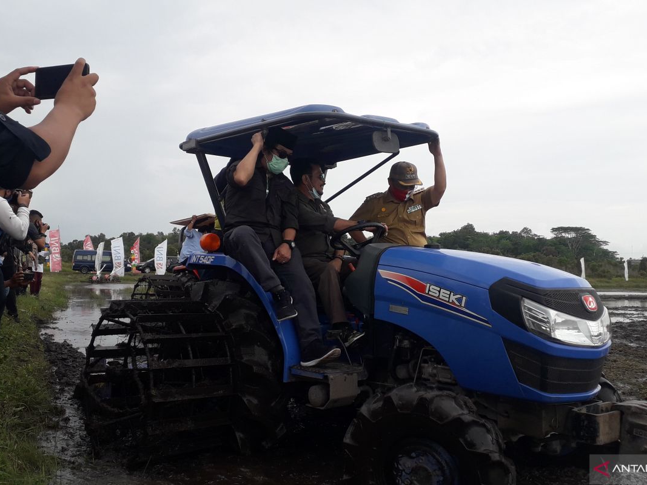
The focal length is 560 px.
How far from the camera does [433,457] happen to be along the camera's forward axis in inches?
111

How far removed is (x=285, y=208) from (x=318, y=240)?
13.7 inches

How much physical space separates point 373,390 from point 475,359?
2.83 ft

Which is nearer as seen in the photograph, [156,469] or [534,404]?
[534,404]

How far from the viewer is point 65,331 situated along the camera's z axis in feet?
31.3

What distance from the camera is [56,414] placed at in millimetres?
4681

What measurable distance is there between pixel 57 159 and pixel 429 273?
232cm

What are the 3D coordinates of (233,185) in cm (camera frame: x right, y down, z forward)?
(-64, -41, 403)

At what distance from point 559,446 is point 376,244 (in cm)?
163

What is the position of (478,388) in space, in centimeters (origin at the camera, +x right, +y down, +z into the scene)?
(84, 80, 305)

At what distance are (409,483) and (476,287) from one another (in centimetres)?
109

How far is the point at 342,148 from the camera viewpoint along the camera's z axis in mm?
5131

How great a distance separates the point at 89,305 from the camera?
578 inches

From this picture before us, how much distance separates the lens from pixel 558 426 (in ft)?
9.80

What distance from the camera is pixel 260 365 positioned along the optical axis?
3701 millimetres

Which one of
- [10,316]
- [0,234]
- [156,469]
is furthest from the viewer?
[10,316]

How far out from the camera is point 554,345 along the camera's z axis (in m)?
2.87

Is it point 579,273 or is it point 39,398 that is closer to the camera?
point 39,398

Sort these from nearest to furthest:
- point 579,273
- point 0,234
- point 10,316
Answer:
point 0,234 < point 10,316 < point 579,273

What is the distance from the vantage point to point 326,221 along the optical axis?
4117 millimetres

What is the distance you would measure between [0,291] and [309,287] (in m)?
2.54

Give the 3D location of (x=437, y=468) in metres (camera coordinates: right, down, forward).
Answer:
(0.57, 1.13, 2.80)

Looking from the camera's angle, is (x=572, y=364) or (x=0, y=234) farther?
(x=0, y=234)
